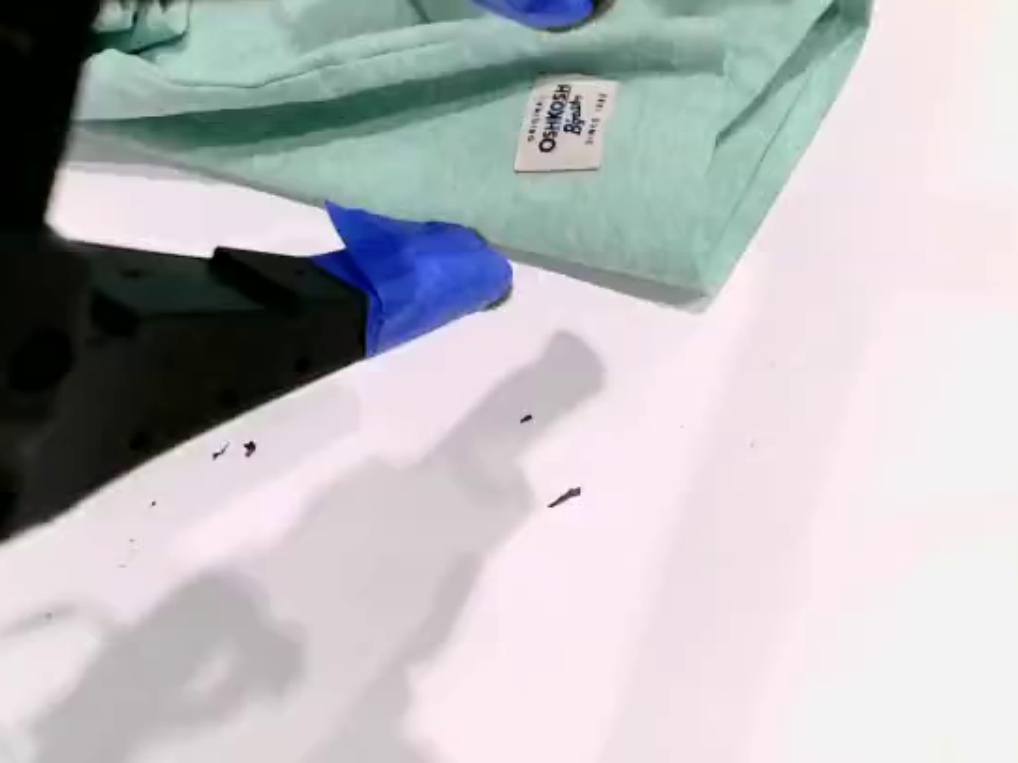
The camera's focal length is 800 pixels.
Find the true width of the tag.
The real width of the tag is roughly 1.8 centimetres.
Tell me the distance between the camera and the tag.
The tag is at a depth of 16.7 centimetres.
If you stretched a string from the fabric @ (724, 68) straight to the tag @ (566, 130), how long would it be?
The distance separating the fabric and the tag is roughly 3.5 centimetres.
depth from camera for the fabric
The z-distance from the camera to the fabric is 16.5 centimetres.
